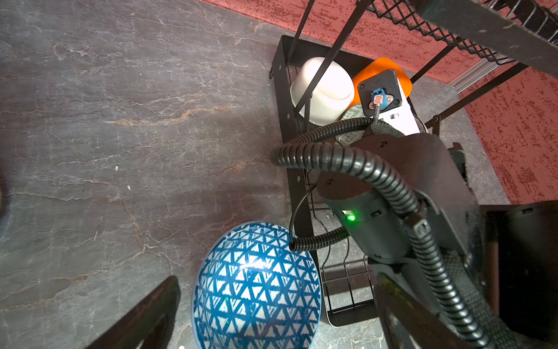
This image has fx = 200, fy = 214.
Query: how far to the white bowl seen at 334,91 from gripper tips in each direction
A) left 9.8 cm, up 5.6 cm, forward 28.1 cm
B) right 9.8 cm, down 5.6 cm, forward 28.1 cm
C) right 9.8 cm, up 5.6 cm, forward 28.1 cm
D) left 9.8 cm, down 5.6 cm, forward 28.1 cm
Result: C)
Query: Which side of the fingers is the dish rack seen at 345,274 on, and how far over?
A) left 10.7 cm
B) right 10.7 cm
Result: B)
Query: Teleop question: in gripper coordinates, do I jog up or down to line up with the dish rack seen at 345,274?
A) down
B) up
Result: A)
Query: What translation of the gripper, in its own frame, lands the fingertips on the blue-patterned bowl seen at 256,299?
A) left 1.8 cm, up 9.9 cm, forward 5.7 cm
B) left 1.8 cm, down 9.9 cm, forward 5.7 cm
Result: B)
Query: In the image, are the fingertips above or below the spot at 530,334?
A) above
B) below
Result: A)
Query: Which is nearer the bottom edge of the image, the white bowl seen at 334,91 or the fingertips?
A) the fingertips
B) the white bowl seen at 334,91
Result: A)
